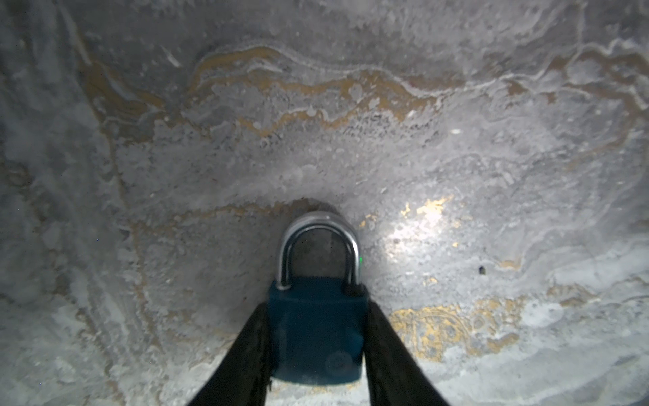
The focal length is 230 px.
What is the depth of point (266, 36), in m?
0.077
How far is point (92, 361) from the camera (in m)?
0.104
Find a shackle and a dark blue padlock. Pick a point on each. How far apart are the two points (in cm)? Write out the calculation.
Shackle: at (316, 220), depth ≈ 8.4 cm
Dark blue padlock: at (316, 308), depth ≈ 8.1 cm
Offset in the image plane ≈ 2.9 cm
Depth offset = 8.4 − 8.1 = 0.3 cm
Straight-line distance = √(offset in the image plane² + depth offset²) = √(2.9² + 0.3²) = 2.9 cm
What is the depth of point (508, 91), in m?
0.079
